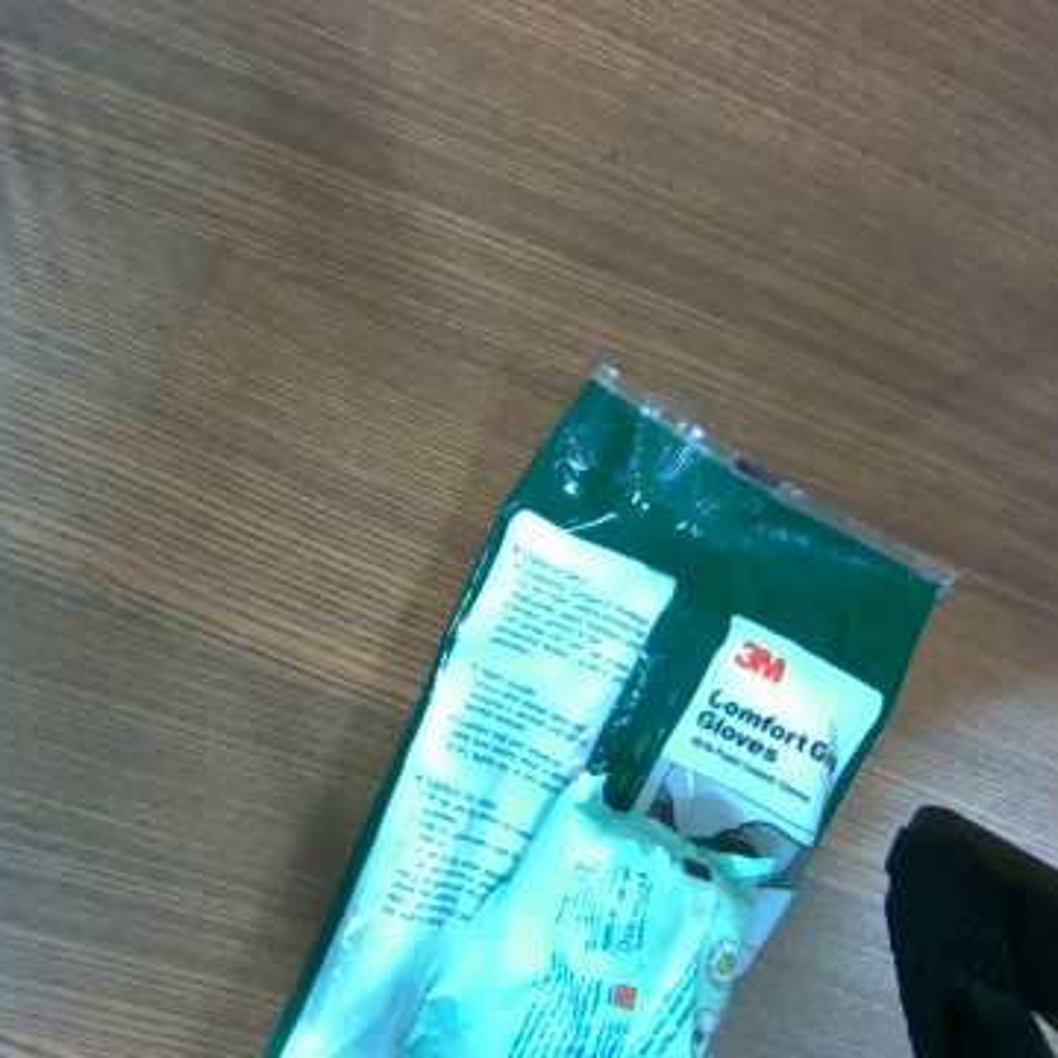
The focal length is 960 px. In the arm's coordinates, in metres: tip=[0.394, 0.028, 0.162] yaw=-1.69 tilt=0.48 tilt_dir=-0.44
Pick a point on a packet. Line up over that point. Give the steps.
Packet: pixel (689, 615)
Spot straight below the gripper: (287, 650)
Error right in the image ≈ 0.113 m
Error up in the image ≈ 0.012 m
Image right, in the arm's axes = (cos(yaw), sin(yaw)) = (cos(-1.69), sin(-1.69)) = (-0.119, -0.993)
Image up, in the arm's axes = (-sin(yaw), cos(yaw)) = (0.993, -0.119)
Move = error right × image right + error up × image up = 0.113 × (-0.119, -0.993) + 0.012 × (0.993, -0.119) = (-0.002, -0.114) m
Goal = tip + move = (0.394, 0.028) + (-0.002, -0.114) = (0.392, -0.086) m
Distance to move = √((-0.002)² + (-0.114)²) = 0.114 m
Already lined up (within 0.02 m)? 0.114 ≥ 0.02, so no
